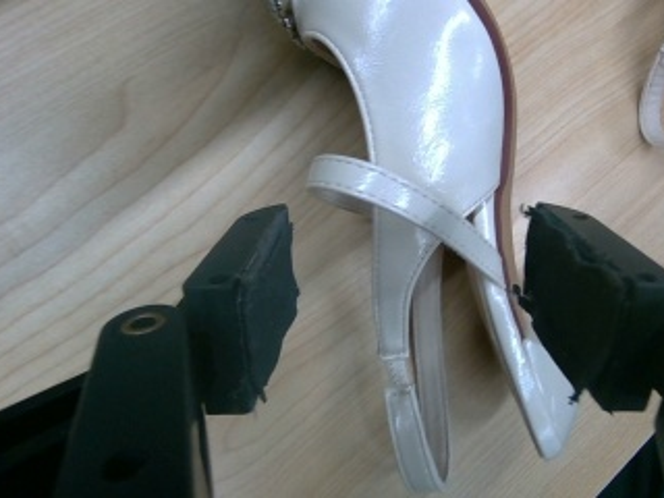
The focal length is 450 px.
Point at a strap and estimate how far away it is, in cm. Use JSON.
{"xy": [347, 177], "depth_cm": 11.3}
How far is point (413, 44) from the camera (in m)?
0.124
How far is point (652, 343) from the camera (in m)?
0.076
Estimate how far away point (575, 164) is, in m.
0.207
